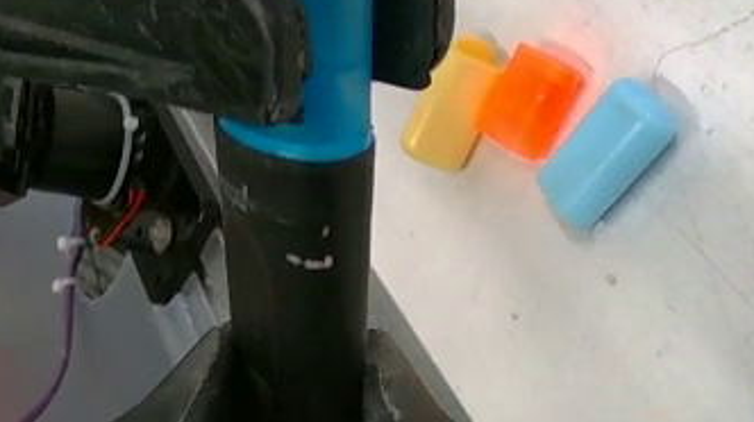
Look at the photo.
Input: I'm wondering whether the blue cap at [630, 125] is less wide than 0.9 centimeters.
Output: no
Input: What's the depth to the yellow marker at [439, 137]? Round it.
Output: 30 centimeters
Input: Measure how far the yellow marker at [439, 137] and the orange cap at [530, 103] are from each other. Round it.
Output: 4 centimeters
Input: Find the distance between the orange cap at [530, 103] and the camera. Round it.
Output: 28 centimeters
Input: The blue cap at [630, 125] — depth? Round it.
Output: 24 centimeters
